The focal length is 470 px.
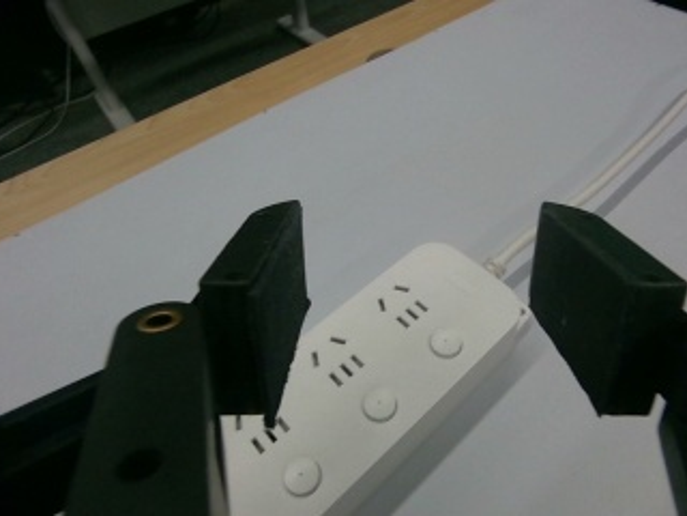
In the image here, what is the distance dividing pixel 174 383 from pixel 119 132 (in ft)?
1.429

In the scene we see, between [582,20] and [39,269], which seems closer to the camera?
[39,269]

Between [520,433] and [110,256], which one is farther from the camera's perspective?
[110,256]

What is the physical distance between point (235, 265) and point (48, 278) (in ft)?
0.954

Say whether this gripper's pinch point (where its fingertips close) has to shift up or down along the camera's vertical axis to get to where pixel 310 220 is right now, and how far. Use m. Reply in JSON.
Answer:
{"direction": "up", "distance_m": 0.028}

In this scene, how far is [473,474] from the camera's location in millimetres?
206

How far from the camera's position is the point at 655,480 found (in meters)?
0.192

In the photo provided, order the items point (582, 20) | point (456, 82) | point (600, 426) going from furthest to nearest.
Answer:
point (582, 20)
point (456, 82)
point (600, 426)

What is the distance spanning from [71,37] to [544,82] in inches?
60.00

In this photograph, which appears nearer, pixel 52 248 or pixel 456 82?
pixel 52 248

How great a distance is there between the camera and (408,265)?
0.246 meters

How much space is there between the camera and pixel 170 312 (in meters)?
0.080

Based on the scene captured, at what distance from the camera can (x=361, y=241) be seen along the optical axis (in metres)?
0.303

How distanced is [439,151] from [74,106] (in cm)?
189.5

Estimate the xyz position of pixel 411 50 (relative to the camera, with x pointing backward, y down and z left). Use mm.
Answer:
(-453, -204, -67)

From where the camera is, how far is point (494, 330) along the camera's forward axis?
0.710 ft

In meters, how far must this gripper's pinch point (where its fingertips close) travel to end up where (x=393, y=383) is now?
0.110

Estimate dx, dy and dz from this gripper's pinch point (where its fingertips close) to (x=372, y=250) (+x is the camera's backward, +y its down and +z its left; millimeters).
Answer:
(-187, -7, 1)

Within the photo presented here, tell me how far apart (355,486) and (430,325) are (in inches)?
3.08

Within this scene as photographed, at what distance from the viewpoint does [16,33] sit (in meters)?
1.468

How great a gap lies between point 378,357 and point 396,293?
0.120 feet

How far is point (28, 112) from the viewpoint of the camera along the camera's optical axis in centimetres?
183.5

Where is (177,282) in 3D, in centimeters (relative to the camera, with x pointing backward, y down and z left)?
(-30.1, 1.5, 10.3)

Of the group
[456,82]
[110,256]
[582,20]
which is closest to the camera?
[110,256]

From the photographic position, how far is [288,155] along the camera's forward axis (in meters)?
0.368

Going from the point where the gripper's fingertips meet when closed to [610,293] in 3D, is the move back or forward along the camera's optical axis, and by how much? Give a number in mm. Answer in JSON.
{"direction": "back", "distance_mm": 34}

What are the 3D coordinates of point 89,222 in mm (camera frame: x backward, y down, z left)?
(-348, -25, 180)
